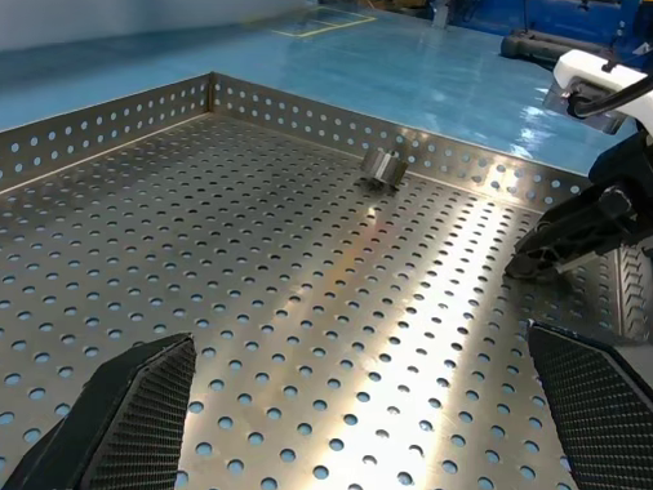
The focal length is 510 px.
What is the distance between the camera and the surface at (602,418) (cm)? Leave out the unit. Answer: 8.0
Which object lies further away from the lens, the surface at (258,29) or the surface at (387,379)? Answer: surface at (258,29)
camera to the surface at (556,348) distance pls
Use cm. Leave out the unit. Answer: 9.6
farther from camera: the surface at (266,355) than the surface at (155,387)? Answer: Yes.
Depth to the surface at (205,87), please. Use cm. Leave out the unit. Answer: 50.7
